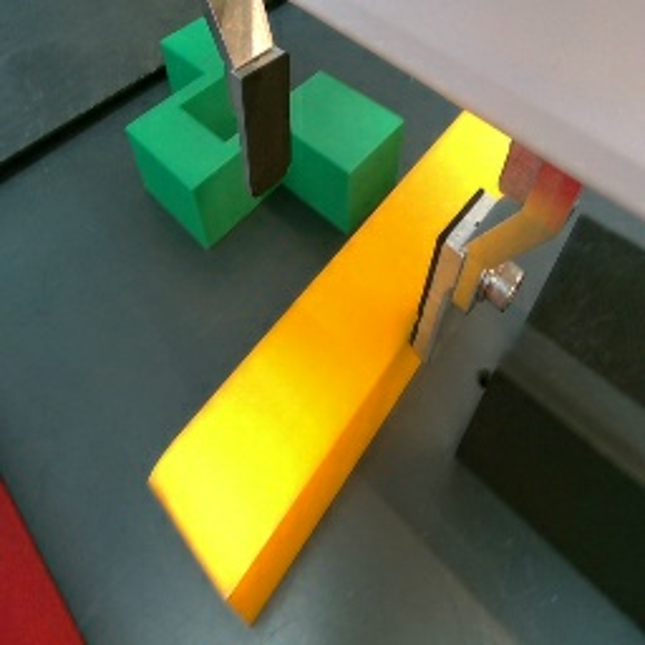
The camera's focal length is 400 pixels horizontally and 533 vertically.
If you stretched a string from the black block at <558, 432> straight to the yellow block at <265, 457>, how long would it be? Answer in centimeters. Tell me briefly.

Around 8.2 cm.

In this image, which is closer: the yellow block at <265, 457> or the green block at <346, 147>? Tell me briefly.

Going with the yellow block.

